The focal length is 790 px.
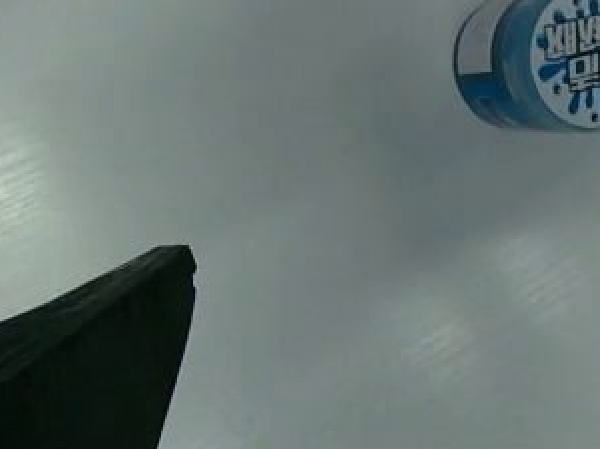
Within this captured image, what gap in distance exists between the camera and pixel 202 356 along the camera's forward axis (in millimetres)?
355

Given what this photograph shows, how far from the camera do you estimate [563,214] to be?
1.267 feet

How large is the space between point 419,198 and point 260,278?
8.2 cm

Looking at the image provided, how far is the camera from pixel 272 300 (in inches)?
14.13

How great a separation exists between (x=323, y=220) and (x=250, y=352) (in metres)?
0.067

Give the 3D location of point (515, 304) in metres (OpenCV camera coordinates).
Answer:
(0.108, 0.040, 0.387)

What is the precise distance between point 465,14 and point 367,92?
2.42 inches

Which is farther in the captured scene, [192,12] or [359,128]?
[359,128]

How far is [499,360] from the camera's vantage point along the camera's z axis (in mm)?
389

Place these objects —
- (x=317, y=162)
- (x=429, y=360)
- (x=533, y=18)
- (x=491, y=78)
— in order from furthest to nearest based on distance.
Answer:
(x=429, y=360) → (x=317, y=162) → (x=491, y=78) → (x=533, y=18)

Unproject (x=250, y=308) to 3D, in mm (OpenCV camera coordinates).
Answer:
(-21, 37, 357)

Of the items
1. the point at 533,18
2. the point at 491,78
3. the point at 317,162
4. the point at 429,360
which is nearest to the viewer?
the point at 533,18

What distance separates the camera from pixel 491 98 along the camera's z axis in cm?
33.7

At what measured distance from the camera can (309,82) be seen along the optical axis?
34.9cm

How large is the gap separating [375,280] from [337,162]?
0.058 meters

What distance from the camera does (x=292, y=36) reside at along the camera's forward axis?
34.4 cm

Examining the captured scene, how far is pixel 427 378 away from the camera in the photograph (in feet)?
1.250

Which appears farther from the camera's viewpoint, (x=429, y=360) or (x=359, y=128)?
(x=429, y=360)

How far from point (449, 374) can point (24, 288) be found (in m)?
0.194

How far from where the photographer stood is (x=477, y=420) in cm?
39.1

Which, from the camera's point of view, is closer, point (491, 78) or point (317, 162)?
point (491, 78)

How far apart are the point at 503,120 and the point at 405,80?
49mm

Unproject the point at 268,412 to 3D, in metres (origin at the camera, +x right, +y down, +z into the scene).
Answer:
(-0.013, 0.084, 0.365)
